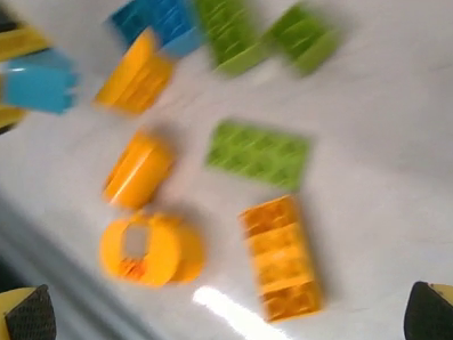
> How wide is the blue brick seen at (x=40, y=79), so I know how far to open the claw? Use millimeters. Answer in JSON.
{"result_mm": 42}
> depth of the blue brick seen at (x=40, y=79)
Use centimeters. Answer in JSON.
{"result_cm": 27.7}
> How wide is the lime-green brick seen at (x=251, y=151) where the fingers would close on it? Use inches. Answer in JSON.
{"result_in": 1.2}
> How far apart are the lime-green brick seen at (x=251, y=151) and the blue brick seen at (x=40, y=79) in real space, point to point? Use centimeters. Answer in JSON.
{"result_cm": 13.8}
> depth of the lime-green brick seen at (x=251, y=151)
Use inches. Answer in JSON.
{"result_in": 10.8}
